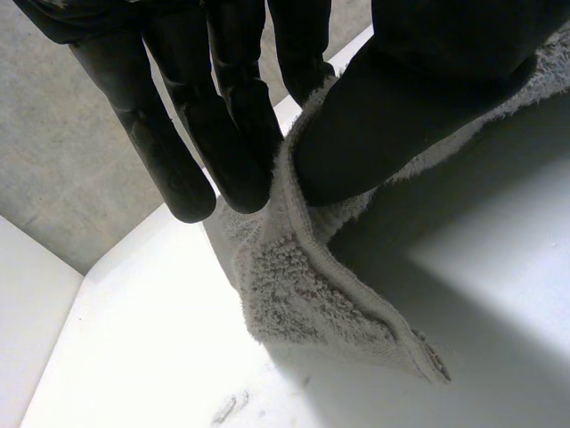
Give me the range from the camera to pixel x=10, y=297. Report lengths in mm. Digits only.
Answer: 500
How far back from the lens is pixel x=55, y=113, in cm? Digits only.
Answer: 60.6
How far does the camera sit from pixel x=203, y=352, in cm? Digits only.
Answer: 25.8
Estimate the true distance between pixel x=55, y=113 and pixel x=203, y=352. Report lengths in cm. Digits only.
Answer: 56.3
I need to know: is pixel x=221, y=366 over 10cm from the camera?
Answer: yes
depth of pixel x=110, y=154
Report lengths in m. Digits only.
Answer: 0.654
